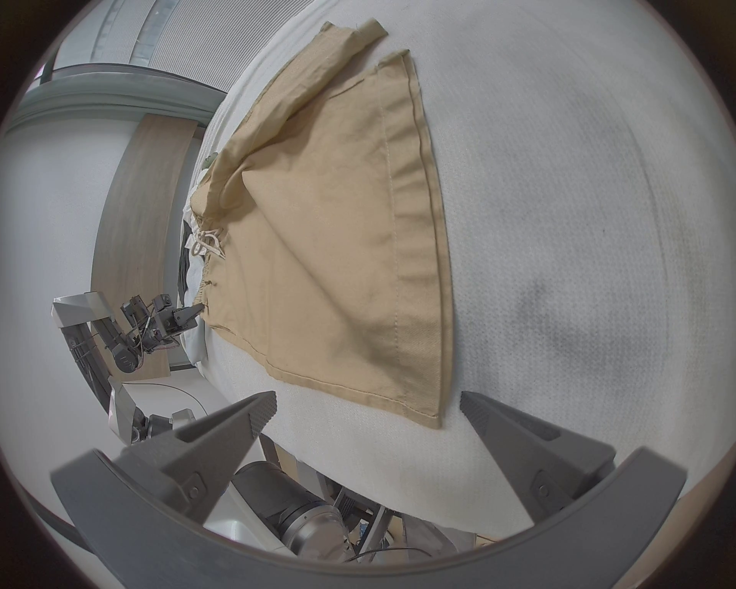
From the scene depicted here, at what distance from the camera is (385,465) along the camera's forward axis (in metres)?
0.108

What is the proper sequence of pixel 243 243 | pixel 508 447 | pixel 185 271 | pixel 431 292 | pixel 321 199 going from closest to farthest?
pixel 508 447, pixel 431 292, pixel 321 199, pixel 243 243, pixel 185 271

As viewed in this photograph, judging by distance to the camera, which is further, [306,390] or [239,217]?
[239,217]

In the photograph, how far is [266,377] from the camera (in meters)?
0.196

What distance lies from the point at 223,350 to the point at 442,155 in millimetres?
410

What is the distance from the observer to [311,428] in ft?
0.500

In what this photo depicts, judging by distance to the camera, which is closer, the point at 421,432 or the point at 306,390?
the point at 421,432

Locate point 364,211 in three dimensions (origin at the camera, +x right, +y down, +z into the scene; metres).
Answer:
(-0.002, -0.050, 0.113)

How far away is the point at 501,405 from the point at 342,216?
0.130 m

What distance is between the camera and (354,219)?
116mm

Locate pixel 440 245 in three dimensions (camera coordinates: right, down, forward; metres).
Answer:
(0.033, -0.023, 0.087)

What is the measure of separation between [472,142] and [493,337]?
0.090 metres

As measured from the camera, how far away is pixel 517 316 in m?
0.068

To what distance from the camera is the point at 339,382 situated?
0.129 meters

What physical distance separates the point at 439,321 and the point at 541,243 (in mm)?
54

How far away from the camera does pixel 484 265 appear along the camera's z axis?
76 mm

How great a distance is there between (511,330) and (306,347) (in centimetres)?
13.6

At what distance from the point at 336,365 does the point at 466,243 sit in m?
0.107

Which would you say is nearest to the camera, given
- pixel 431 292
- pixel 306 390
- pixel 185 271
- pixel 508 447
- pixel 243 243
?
pixel 508 447

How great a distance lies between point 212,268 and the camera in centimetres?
31.0

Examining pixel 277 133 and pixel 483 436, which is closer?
pixel 483 436

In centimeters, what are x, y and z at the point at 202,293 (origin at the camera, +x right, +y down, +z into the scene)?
(-32.8, -0.4, 32.6)

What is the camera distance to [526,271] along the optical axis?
6.6 centimetres
